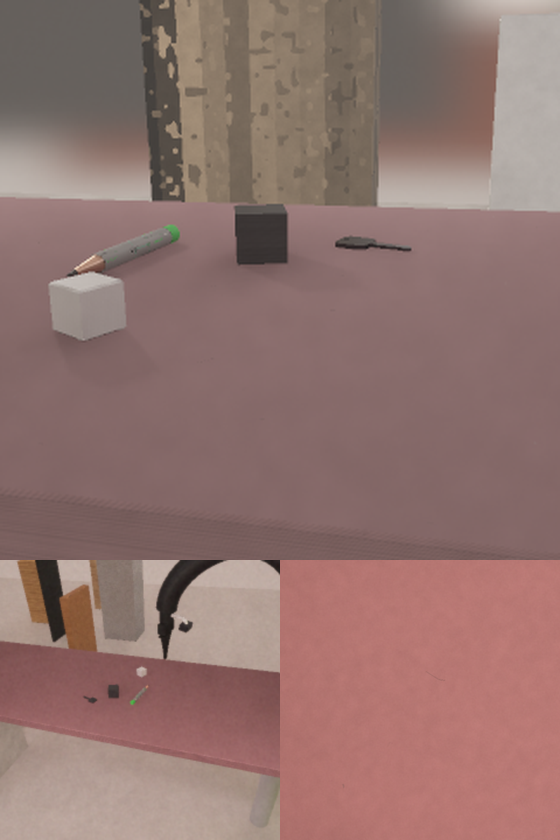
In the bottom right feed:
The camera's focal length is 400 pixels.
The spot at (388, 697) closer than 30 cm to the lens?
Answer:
Yep
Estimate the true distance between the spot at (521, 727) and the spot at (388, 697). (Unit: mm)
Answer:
About 66 mm
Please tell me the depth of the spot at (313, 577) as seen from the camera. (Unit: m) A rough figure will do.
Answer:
About 0.19 m
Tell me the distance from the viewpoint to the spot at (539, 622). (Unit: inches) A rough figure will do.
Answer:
About 7 in
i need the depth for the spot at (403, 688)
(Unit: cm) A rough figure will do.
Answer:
About 19 cm
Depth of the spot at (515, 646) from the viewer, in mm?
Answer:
About 191 mm
